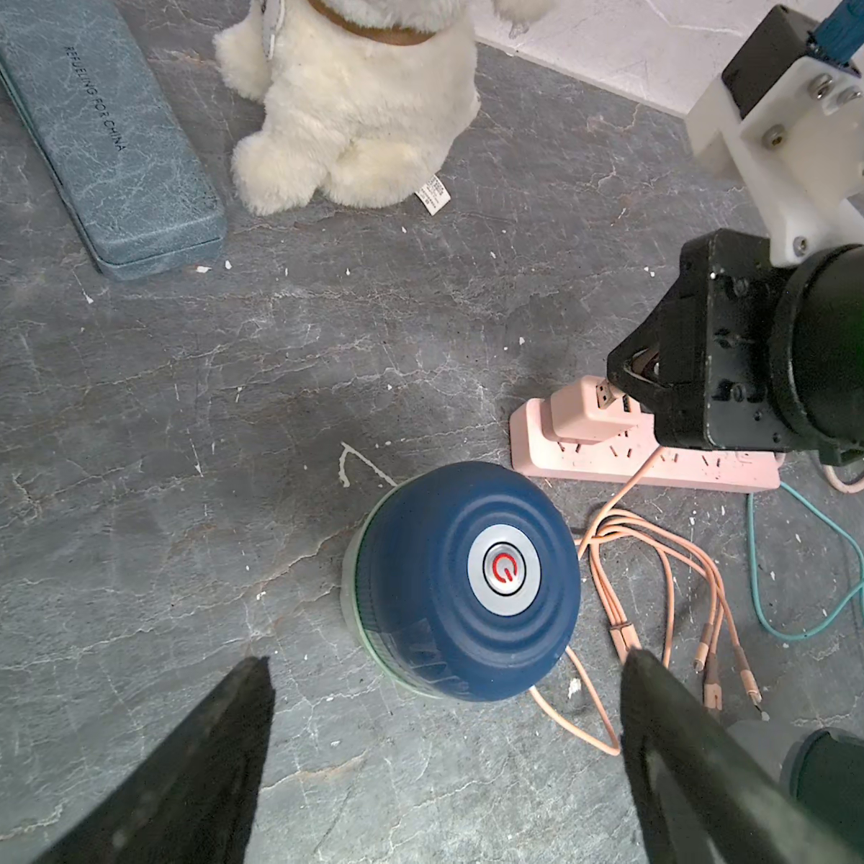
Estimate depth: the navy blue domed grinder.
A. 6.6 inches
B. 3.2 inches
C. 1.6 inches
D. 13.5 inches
A
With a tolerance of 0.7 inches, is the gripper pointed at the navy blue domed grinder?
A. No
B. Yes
A
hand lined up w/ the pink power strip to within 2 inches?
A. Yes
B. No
B
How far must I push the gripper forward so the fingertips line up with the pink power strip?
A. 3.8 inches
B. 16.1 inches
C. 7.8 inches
C
